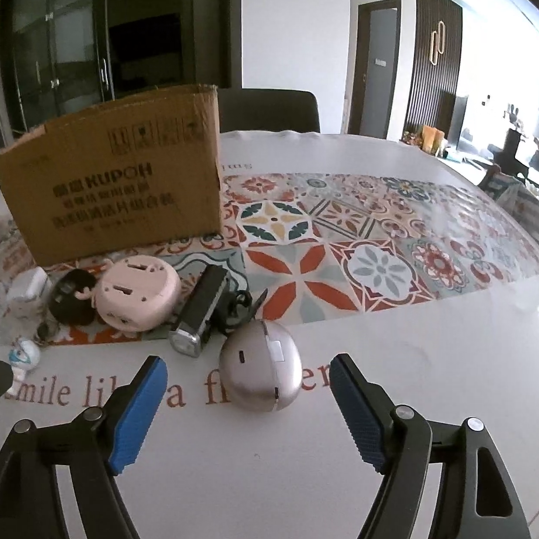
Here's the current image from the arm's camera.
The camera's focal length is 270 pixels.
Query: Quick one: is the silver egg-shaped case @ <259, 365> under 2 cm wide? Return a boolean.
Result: False
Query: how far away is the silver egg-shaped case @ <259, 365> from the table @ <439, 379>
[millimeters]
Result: 149 mm
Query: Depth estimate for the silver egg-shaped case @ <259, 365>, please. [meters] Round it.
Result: 0.15 m
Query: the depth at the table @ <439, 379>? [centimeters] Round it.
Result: 16 cm
